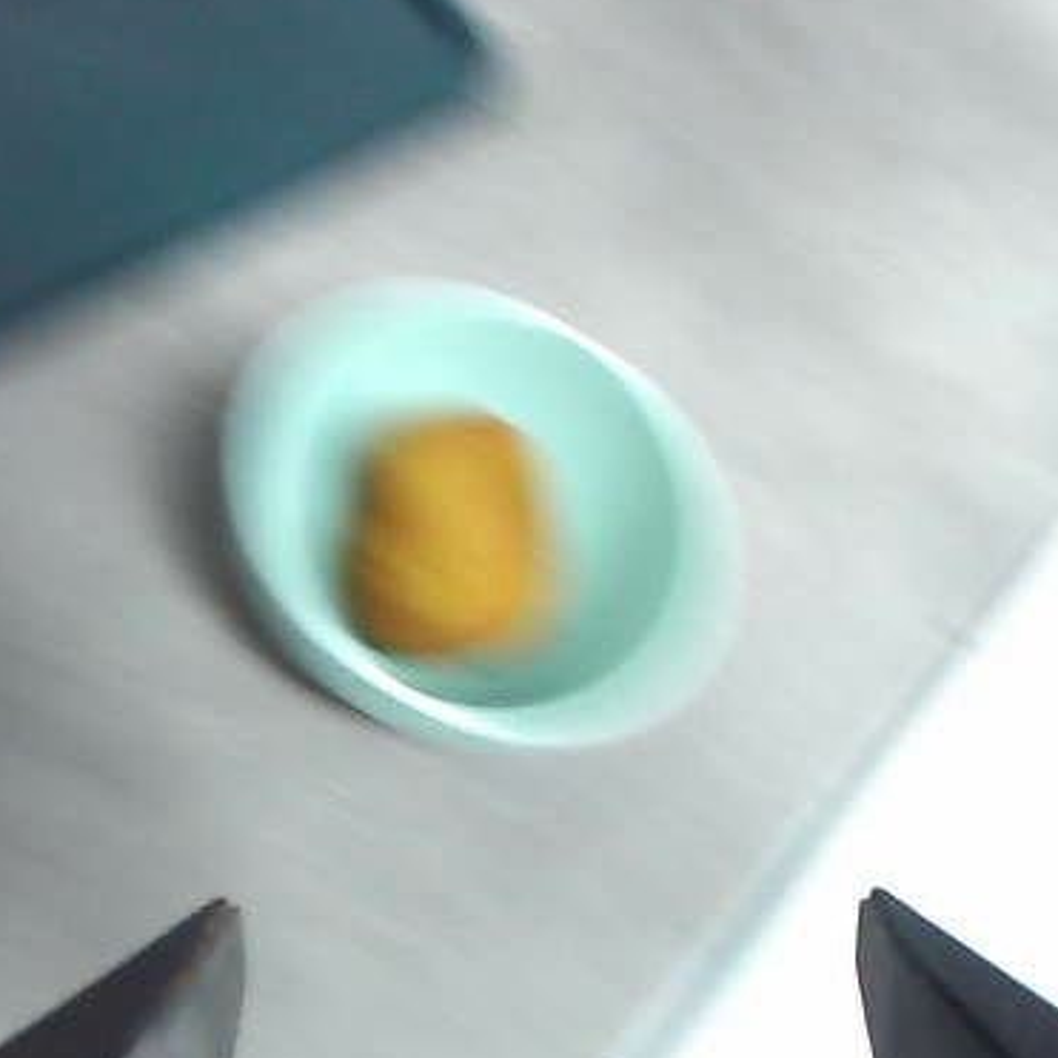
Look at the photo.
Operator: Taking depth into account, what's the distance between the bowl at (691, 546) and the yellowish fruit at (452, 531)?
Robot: 0.066 metres
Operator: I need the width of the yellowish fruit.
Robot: 0.050 metres
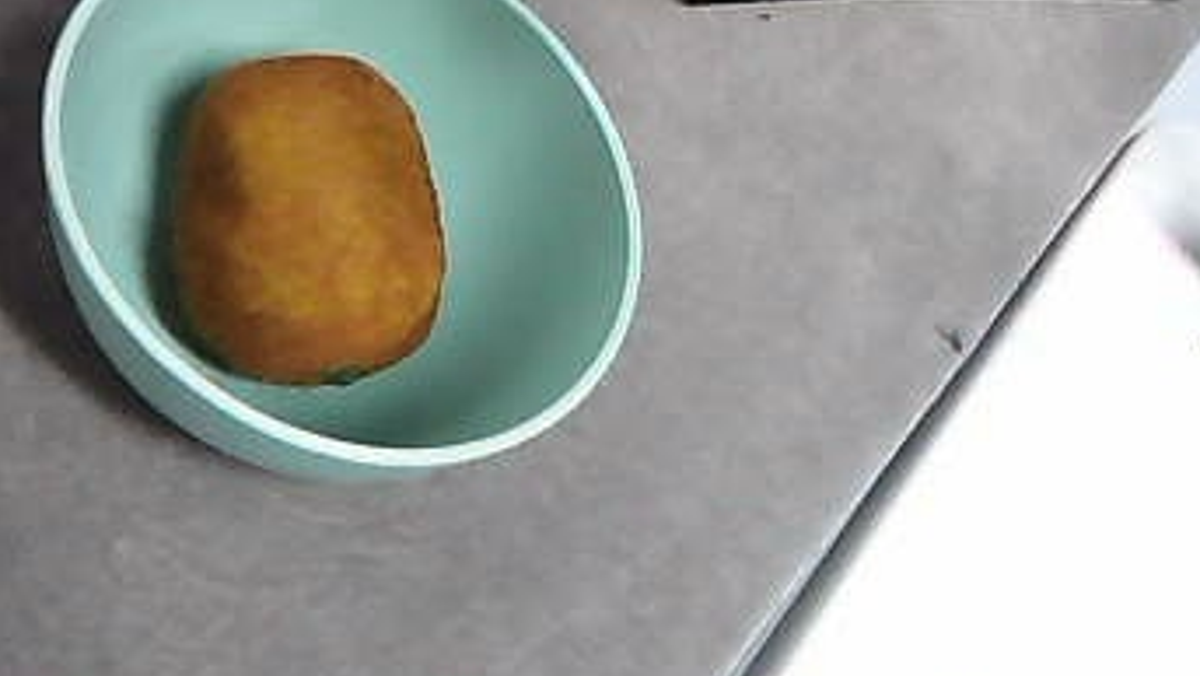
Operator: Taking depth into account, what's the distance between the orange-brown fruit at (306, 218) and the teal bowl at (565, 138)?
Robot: 0.067 metres
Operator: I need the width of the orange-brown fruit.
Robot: 0.054 metres
